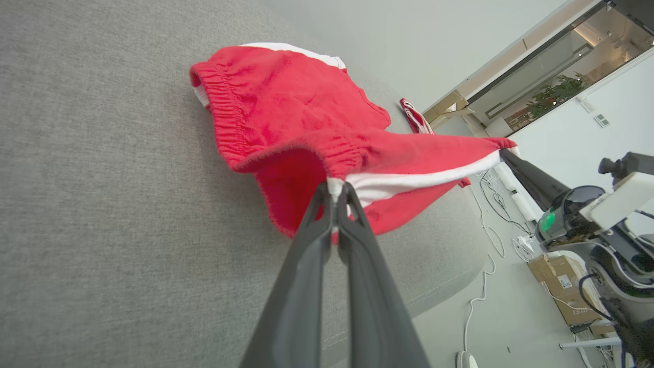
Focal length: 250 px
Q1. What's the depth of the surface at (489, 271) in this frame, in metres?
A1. ~1.475 metres

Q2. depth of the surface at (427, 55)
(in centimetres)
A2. ~94.9 centimetres

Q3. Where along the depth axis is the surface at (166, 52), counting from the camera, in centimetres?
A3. ~19.6 centimetres

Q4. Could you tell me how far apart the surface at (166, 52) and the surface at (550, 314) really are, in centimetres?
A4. ~272.9 centimetres

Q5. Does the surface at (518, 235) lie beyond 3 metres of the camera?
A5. no

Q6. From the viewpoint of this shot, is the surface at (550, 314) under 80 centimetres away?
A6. no

